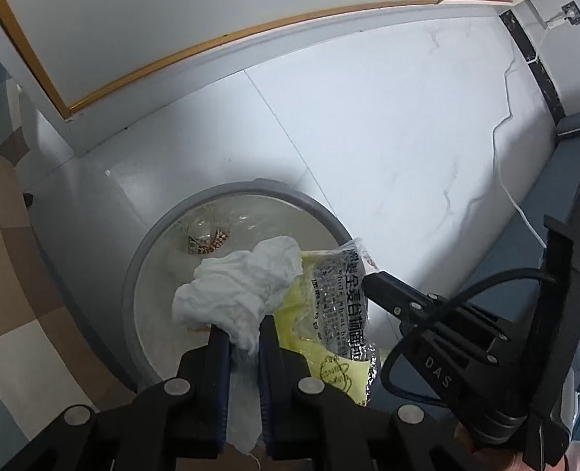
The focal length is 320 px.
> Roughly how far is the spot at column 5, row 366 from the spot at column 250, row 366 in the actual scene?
around 12.3 cm
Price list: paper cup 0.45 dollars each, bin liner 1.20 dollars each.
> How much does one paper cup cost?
One paper cup costs 0.45 dollars.
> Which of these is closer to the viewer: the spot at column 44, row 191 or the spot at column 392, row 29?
the spot at column 44, row 191
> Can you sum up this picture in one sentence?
A black gripper holds a crumpled white tissue above a round bin that has some wrappers in it.
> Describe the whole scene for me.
Seen from above, a black gripper is holding a crumpled white tissue over a round bin with wrappers inside, including a yellow one. The bin stands on a pale tiled floor, with a white panel edged in a wood colour nearby. A thin white cable runs along the right side, and there is a checked surface in brown and pale tones on the left.
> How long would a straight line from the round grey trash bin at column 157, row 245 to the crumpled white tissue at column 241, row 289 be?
around 12.9 cm
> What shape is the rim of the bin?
Round
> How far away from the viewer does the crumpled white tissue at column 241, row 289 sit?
around 11.2 cm
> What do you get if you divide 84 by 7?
Dividing 84 by 7 gives 12.
